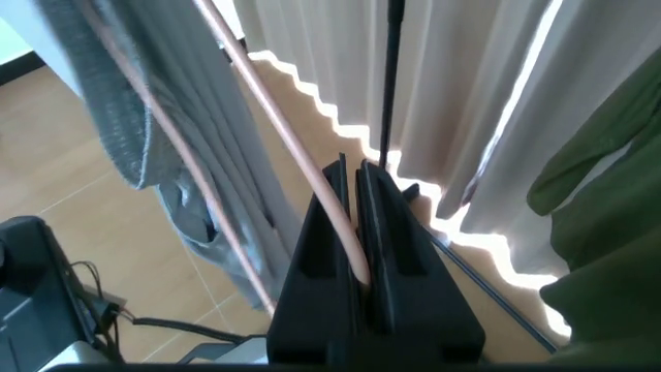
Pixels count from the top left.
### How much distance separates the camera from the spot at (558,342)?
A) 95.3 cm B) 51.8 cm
A

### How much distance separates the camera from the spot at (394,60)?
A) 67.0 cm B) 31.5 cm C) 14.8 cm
A

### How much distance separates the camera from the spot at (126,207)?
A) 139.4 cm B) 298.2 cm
A

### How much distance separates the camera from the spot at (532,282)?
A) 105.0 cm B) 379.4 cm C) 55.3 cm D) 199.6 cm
A

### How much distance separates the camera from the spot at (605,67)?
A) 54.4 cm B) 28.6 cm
A

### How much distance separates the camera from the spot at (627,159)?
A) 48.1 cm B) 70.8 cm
A

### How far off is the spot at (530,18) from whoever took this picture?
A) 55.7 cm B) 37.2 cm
A

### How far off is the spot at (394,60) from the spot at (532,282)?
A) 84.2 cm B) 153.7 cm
A

